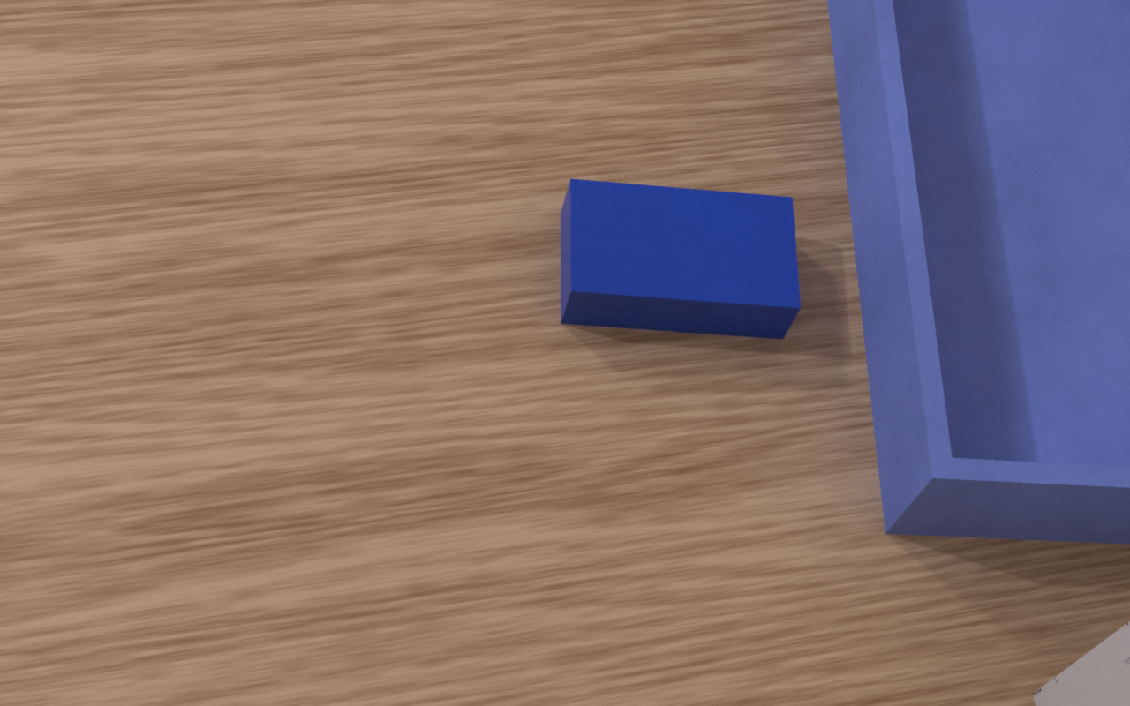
Give me the depth of the block near (678, 259). Use m.

0.560 m

Give me the depth of pixel (1019, 683). Use m.

0.534 m

Give me the depth of pixel (1120, 413). Use m.

0.580 m

Give me the depth of pixel (905, 76). Use m.

0.633 m

Give me the depth of pixel (1083, 229). Use m.

0.613 m

Give me the depth of pixel (1013, 602). Use m.

0.546 m

Camera distance of pixel (666, 610)? Use m.

0.527 m

